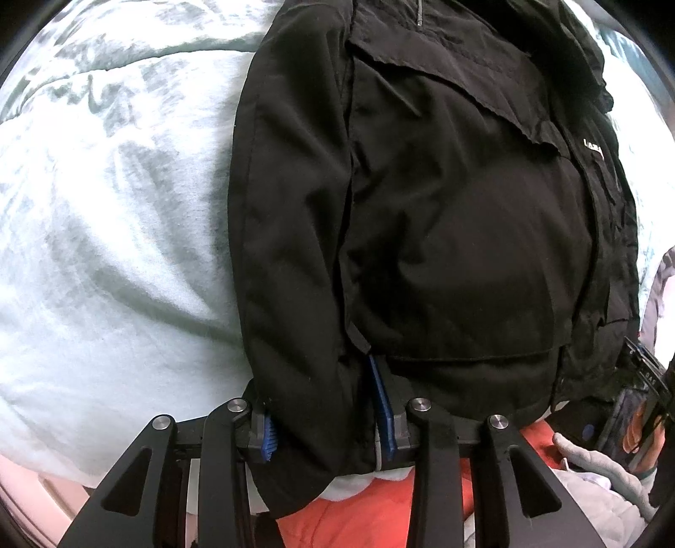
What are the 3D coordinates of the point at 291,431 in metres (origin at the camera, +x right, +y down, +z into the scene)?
(-0.015, 0.052, 0.083)

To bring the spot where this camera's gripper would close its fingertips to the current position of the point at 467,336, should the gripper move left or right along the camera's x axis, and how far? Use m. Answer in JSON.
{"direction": "right", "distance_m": 0.076}

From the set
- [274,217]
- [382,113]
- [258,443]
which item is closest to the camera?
[258,443]

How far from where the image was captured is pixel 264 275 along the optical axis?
0.09m

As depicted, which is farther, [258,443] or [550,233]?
[550,233]

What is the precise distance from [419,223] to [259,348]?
0.310 ft

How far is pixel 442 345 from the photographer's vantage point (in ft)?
0.43

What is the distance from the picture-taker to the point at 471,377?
5.46 inches

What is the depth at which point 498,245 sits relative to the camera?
131 millimetres

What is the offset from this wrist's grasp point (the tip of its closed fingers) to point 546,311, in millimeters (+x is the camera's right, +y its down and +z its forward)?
(152, -18, 8)

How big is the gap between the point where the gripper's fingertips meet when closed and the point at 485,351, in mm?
94

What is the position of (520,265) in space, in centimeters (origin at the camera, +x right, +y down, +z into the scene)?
(11.6, -1.4, 13.1)

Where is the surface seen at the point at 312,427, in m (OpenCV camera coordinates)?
(-0.008, 0.052, 0.087)

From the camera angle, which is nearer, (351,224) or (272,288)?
(272,288)

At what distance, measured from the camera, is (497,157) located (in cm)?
13.1

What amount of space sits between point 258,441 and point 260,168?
0.09 m

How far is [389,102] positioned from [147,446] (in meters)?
0.18

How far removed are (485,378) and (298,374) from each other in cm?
12.6

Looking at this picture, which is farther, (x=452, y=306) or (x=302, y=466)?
(x=452, y=306)

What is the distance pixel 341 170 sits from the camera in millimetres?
100

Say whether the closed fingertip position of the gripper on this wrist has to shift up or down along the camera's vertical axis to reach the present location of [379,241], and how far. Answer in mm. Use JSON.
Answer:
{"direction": "up", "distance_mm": 57}

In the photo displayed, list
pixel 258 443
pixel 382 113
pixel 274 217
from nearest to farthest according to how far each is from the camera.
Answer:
pixel 258 443 → pixel 274 217 → pixel 382 113

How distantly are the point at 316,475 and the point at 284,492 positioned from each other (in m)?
0.02

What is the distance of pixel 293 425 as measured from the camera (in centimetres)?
8.3

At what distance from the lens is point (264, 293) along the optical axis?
0.281 ft

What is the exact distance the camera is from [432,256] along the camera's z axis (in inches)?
4.90

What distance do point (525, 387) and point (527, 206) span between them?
0.437 ft
